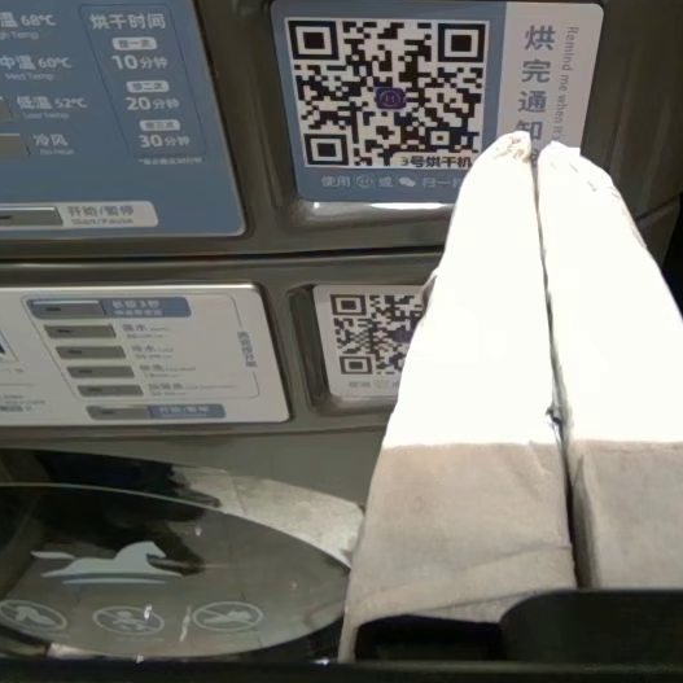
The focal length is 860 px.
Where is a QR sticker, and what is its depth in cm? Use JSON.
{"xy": [388, 71], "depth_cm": 26.5}
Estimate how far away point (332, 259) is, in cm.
32.7
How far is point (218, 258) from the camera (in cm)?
32.3
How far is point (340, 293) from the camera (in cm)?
34.5
